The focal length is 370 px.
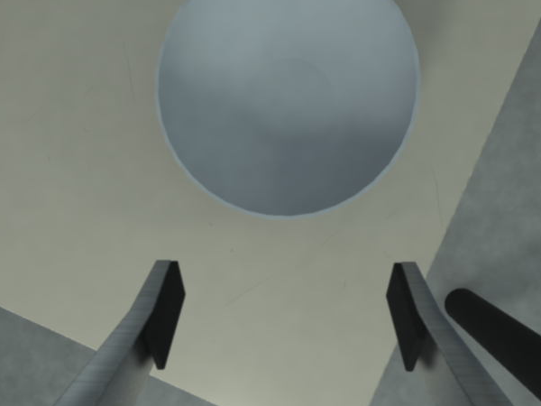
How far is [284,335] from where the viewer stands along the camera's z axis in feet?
1.09

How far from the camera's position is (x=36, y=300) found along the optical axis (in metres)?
0.36

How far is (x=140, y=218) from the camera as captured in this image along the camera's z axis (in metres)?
0.34

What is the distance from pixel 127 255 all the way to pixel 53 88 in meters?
0.17

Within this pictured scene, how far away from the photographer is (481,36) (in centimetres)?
30.4

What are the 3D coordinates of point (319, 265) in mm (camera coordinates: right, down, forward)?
(44, 56, 326)

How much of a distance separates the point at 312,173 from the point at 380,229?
0.08m

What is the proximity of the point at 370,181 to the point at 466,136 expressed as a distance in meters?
0.11

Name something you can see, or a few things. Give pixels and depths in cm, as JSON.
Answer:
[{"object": "bowl", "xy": [287, 87], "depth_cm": 32.1}]

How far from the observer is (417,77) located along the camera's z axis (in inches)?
10.12

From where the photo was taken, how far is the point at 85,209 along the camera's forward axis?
351mm

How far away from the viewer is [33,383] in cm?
113.0

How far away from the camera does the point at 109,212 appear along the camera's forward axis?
1.143ft

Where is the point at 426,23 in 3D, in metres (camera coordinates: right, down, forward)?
(0.132, -0.152, 0.309)

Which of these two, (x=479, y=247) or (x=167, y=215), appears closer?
(x=167, y=215)

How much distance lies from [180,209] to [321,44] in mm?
189
